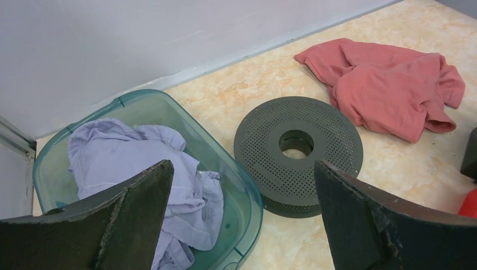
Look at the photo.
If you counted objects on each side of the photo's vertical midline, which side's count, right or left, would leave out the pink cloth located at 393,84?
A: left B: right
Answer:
A
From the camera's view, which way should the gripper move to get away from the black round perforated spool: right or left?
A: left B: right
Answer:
A
